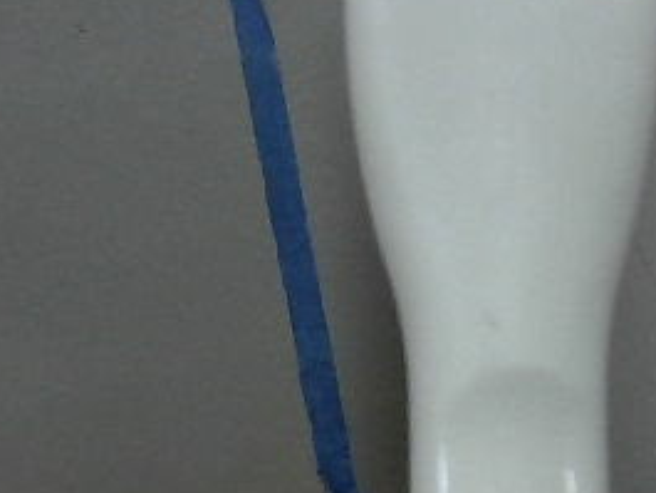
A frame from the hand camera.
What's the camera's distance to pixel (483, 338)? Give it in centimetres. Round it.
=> It's about 14 centimetres away.
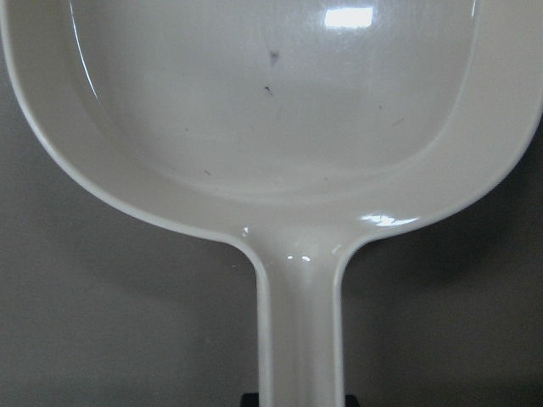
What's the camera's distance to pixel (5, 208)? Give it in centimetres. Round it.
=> It's about 20 centimetres away.
